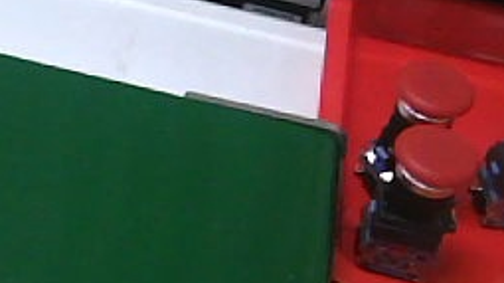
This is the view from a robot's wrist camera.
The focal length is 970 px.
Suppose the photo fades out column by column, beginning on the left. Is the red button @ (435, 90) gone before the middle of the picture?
no

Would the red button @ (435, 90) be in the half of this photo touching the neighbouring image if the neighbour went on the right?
yes

